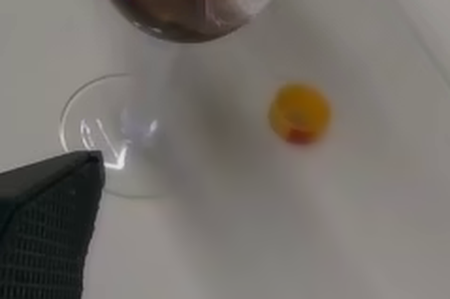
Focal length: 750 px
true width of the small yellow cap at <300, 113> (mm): 32
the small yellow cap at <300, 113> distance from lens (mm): 371
